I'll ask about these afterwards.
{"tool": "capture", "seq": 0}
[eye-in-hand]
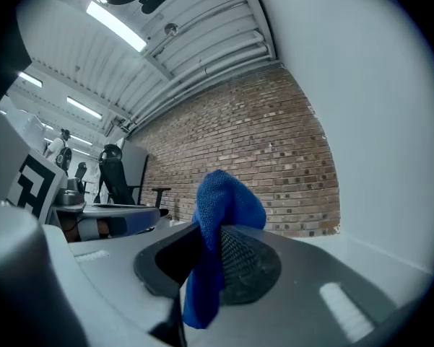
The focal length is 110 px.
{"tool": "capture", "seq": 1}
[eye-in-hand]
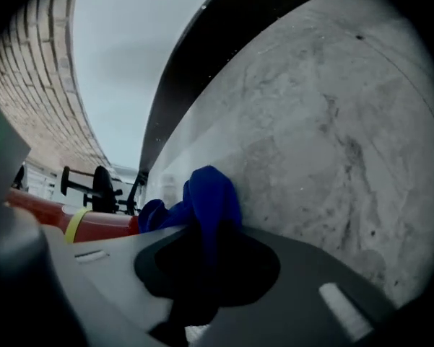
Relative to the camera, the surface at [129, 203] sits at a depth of eight hundred sixty-four millimetres.
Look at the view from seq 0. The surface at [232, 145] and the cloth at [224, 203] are one thousand sixty millimetres apart.
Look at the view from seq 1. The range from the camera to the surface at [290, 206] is seventy-three millimetres.
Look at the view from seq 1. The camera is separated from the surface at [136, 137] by three hundred ninety-one millimetres.
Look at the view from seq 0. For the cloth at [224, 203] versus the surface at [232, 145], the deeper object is the surface at [232, 145].
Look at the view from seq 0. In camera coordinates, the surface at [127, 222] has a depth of ninety-two millimetres.
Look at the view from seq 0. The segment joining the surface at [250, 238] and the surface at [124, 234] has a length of one hundred twenty-five millimetres.
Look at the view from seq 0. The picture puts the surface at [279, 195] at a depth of eight hundred seven millimetres.
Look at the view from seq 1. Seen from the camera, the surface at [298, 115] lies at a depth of seventy-one millimetres.
